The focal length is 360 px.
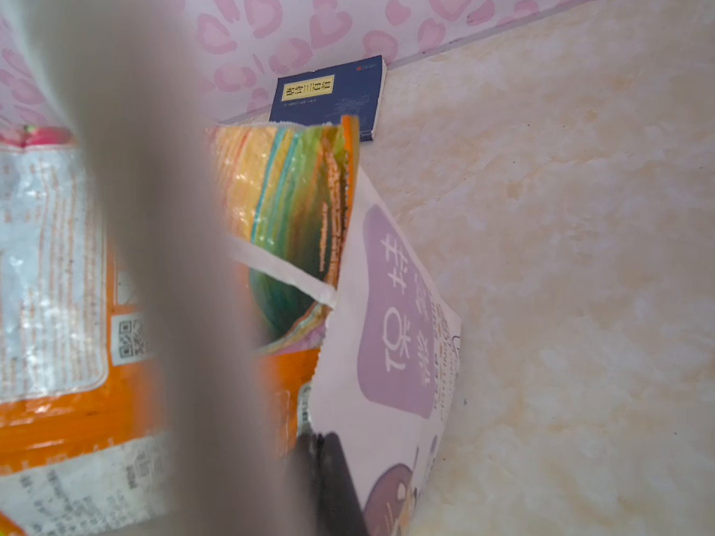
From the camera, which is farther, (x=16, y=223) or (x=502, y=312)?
(x=502, y=312)

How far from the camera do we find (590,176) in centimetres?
39.2

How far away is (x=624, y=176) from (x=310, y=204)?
0.399 metres

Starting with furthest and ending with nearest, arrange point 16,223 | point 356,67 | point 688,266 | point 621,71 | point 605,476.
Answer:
point 356,67 → point 621,71 → point 688,266 → point 605,476 → point 16,223

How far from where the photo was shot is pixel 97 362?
79mm

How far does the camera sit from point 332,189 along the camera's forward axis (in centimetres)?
10.0

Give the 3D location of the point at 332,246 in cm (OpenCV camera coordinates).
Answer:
(-0.8, -0.6, 10.1)

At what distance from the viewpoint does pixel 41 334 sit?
75mm

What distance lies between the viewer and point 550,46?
47.0 centimetres

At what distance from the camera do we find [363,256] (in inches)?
4.43

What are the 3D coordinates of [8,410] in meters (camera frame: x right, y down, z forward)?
(-0.078, 0.030, 0.073)

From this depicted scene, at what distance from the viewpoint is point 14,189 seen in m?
0.076

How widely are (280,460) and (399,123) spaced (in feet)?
1.552

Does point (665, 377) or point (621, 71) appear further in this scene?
point (621, 71)

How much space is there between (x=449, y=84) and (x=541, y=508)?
0.451 m

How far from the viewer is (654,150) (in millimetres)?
384

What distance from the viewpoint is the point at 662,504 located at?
285 mm

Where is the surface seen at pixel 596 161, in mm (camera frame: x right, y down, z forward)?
(240, -104, 396)

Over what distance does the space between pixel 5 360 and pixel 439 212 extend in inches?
15.74

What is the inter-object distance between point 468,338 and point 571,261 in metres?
0.117

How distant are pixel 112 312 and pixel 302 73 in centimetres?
58.1

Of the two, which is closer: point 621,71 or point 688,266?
point 688,266

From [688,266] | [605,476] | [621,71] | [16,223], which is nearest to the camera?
[16,223]
